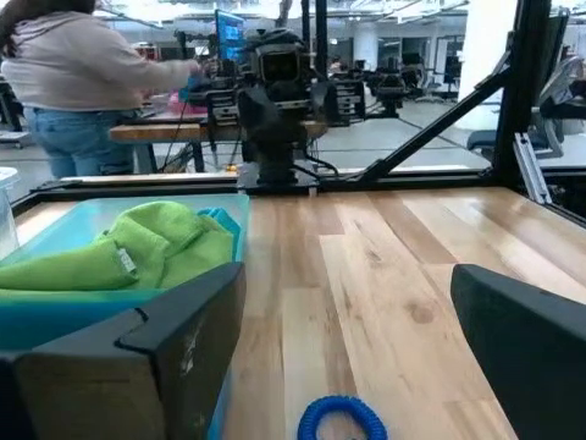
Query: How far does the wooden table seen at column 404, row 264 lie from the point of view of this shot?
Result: 43.8 centimetres
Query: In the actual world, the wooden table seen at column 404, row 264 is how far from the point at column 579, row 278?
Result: 17.9 centimetres
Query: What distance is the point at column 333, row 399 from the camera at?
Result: 25.3 centimetres
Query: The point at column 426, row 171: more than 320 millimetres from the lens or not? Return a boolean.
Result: true
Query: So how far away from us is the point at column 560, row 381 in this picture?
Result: 6.4 centimetres
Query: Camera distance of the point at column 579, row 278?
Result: 39.8 centimetres
